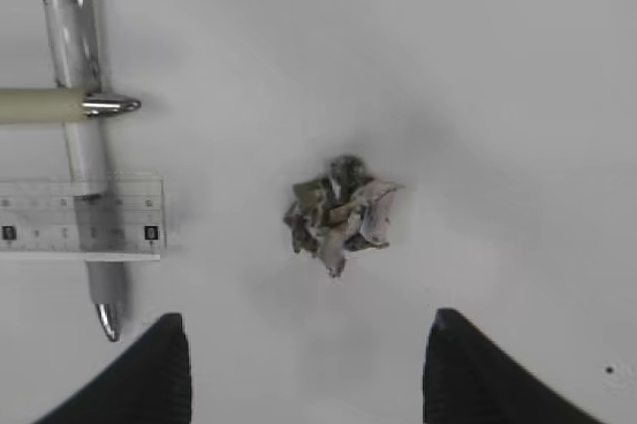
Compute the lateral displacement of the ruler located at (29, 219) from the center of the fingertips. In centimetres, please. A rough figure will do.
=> Roughly 10 centimetres to the left for the ruler located at (29, 219).
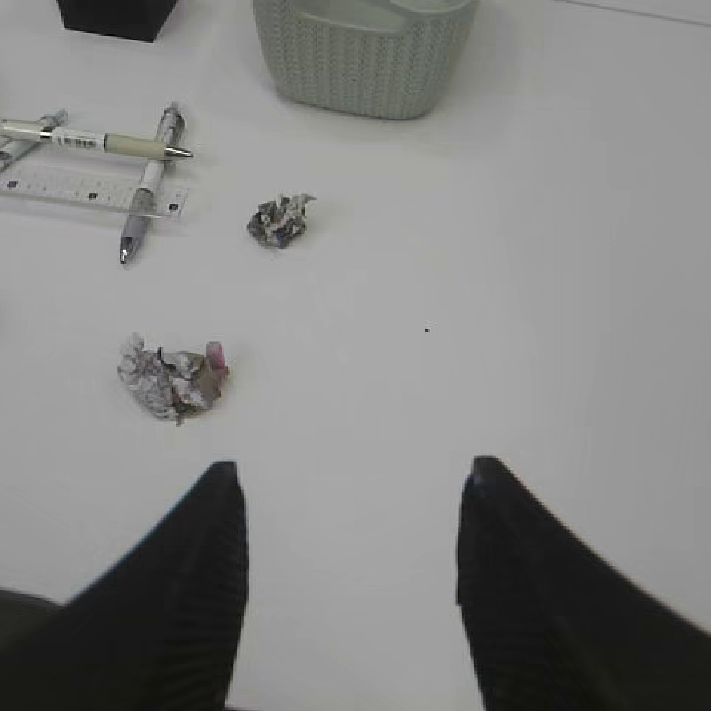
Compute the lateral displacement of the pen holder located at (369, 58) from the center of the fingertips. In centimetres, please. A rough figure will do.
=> Roughly 2 centimetres to the right for the pen holder located at (369, 58).
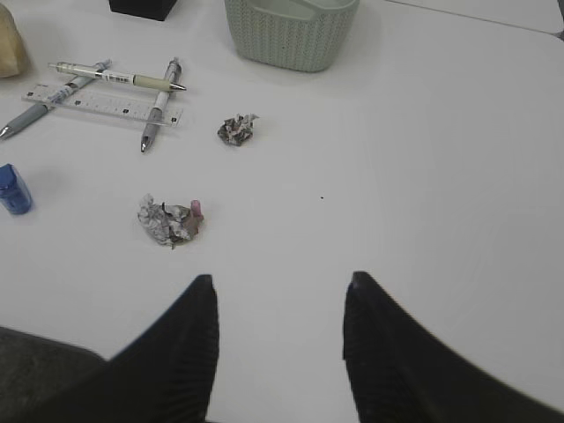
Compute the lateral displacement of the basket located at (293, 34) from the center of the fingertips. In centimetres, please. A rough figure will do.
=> Roughly 2 centimetres to the right for the basket located at (293, 34).
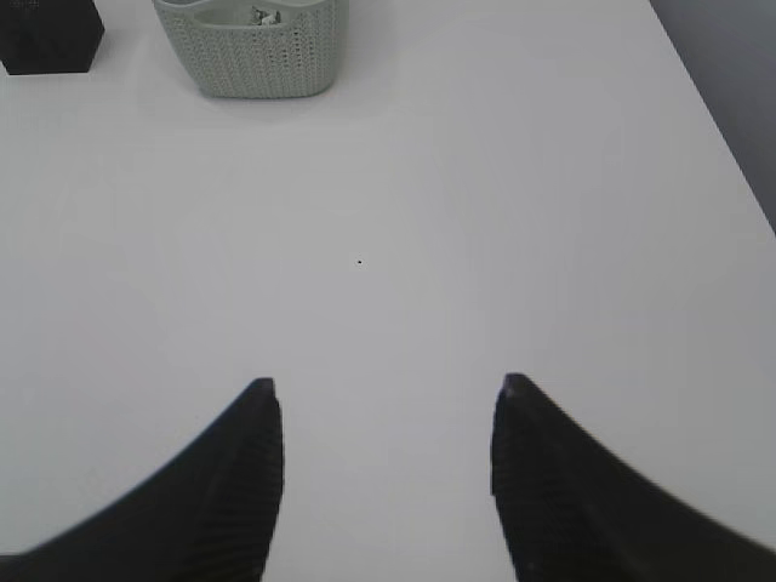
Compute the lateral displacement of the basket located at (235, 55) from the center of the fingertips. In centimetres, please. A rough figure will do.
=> Roughly 11 centimetres to the left for the basket located at (235, 55).
